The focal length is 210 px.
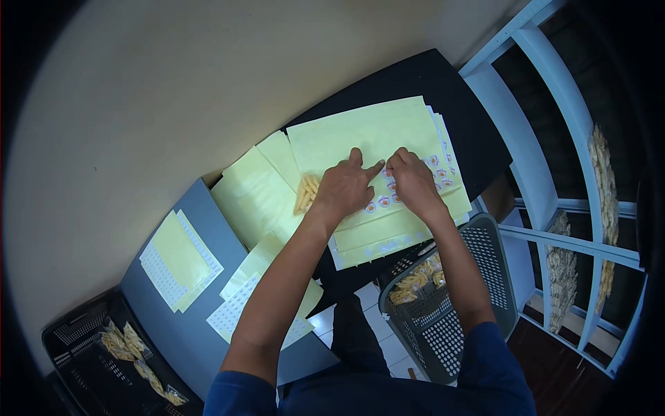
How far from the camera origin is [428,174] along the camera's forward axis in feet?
1.201

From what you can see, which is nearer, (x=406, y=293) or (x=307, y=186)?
(x=307, y=186)

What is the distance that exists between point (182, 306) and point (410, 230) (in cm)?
55.4

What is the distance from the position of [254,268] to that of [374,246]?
24.2 cm

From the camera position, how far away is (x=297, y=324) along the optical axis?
0.389 metres

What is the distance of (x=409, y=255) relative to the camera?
1.871 ft

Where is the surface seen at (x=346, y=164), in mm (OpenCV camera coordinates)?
(34, -103, 378)

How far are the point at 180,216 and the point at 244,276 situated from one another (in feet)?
0.626

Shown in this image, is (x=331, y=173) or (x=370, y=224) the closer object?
(x=331, y=173)

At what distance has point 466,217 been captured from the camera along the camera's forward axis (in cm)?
41.4

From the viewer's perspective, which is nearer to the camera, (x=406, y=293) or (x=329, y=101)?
(x=329, y=101)

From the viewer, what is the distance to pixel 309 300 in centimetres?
40.0

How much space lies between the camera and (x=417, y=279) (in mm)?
743

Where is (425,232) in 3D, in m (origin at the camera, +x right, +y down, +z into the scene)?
(0.205, 0.024, 0.418)

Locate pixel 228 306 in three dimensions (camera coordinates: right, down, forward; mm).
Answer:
(-212, 182, 391)

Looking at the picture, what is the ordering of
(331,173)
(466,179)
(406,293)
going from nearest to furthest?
(331,173) → (466,179) → (406,293)

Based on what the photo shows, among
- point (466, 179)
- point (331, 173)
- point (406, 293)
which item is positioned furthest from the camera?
point (406, 293)

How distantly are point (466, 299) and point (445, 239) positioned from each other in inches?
4.67

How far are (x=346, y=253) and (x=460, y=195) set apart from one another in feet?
0.949

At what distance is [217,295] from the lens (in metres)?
0.390

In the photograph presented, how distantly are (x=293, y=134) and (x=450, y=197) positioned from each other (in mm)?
367

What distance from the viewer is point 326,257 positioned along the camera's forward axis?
444mm

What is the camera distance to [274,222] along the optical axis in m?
0.439
